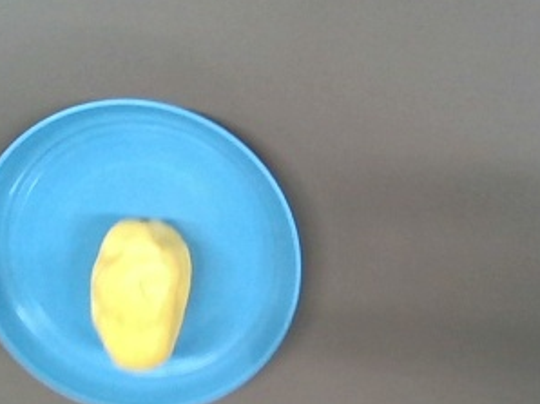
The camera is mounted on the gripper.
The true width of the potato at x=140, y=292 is 5.5 centimeters.
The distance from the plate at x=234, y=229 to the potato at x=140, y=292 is 7.1 centimeters.
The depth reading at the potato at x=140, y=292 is 39.0 centimeters.
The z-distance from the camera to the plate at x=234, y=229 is 42.3 centimeters.
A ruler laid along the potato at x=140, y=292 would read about 8.6 centimeters.
